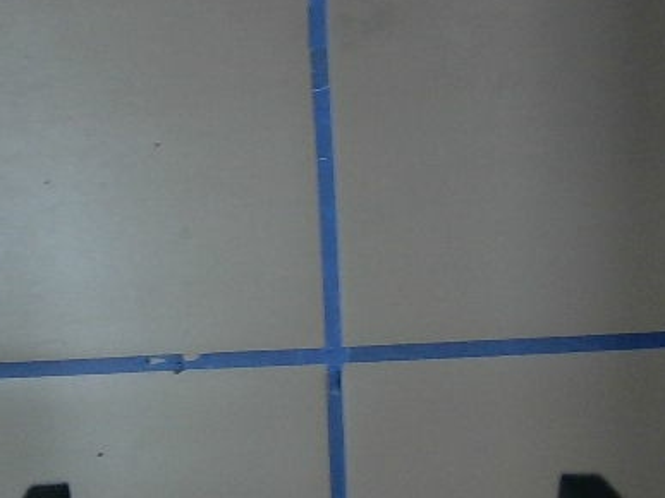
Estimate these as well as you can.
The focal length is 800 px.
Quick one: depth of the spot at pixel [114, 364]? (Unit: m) It's roughly 0.469 m from the lens.
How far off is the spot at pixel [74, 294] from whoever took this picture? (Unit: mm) Somewhere near 457 mm.
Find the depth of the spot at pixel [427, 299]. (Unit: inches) It's roughly 18.6 in from the lens.
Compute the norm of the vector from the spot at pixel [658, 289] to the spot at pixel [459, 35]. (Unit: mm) My estimate is 186 mm.
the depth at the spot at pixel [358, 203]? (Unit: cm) Its depth is about 45.6 cm.
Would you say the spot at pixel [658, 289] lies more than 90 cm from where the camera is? Nope
